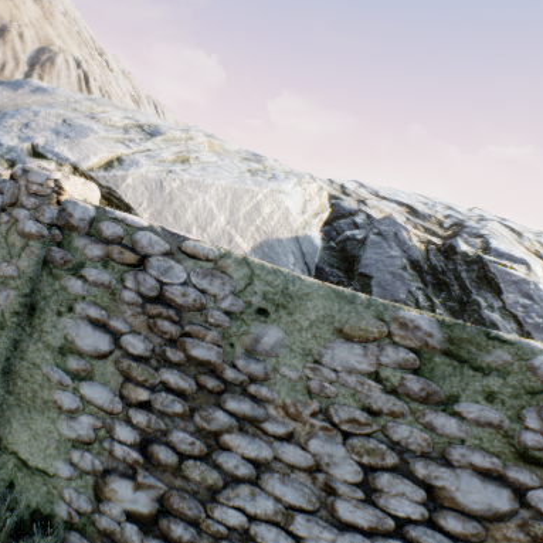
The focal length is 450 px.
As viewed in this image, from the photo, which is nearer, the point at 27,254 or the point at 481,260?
the point at 27,254

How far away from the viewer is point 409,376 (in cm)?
379

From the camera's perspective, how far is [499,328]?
6102 millimetres

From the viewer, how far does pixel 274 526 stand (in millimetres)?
3909

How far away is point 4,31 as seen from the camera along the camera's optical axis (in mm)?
29315

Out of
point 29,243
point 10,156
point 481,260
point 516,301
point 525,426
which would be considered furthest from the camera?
point 481,260

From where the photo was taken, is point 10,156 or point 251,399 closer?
point 251,399

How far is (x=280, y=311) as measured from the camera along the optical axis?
3870 mm

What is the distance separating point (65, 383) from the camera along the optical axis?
4.06 meters

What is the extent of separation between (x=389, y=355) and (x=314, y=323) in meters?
0.60

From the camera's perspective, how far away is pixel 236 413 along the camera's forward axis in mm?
3921

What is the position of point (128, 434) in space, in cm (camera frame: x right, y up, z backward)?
(-127, -140, -401)

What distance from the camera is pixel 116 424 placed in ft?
13.2

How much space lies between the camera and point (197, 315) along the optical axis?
3937mm

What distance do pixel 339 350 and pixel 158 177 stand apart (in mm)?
3678

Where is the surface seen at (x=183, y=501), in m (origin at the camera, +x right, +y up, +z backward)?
(-0.77, -1.87, -3.98)

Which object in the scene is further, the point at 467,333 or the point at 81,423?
the point at 81,423

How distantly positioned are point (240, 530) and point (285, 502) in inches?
17.5

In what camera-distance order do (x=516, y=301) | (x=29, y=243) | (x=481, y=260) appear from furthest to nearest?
(x=481, y=260)
(x=516, y=301)
(x=29, y=243)

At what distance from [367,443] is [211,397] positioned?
1247 millimetres

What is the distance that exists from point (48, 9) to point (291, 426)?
49.4 meters

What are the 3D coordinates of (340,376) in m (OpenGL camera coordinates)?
(0.51, -0.79, -3.84)

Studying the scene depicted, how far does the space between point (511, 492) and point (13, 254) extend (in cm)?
444
